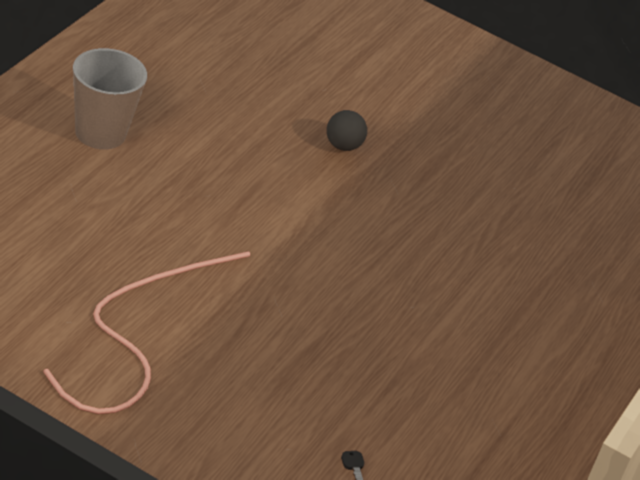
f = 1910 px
From the lens, point (x=61, y=390) is about 1.67 m away.
The z-distance from the camera to the ball at pixel (x=346, y=130) is 1.97 m.
Between point (x=460, y=23) and the cup at pixel (x=106, y=96), the greater distance from the camera belongs to point (x=460, y=23).
A string stretched from the key at pixel (x=353, y=462) to the cup at pixel (x=106, y=96) would measure 0.45 m.
The key at pixel (x=353, y=462) sits 1.67 m from the camera.
From point (x=407, y=249) to the ball at pixel (x=346, y=130) it is 0.15 m.
Judging by eye, point (x=46, y=27) is 3.42 m from the camera.
